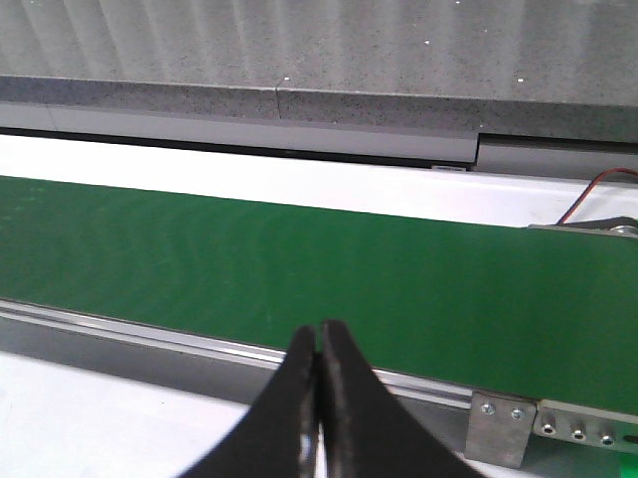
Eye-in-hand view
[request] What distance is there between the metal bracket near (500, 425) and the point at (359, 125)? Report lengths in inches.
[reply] My estimate is 14.1 inches.
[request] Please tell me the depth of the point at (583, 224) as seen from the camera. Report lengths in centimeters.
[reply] About 38.7 centimeters from the camera.
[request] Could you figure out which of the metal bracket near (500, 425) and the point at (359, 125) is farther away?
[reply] Looks like the point at (359, 125).
